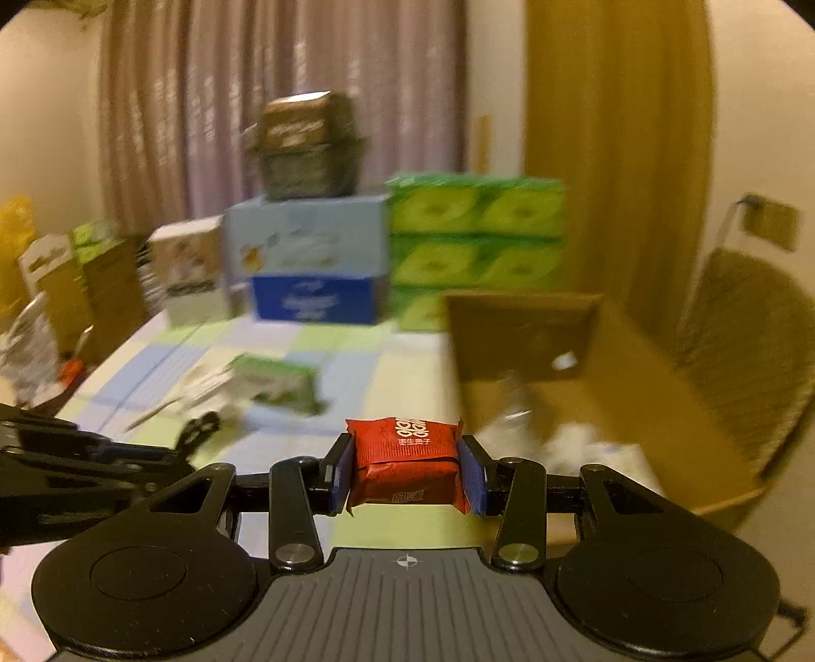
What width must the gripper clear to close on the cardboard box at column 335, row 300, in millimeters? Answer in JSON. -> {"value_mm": 81}
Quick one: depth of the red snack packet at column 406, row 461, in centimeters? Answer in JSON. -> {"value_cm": 12.9}
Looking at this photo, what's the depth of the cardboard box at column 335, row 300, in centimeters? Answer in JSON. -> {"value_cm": 64.0}
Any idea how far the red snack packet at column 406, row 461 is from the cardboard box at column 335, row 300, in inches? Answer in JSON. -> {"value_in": 21.3}
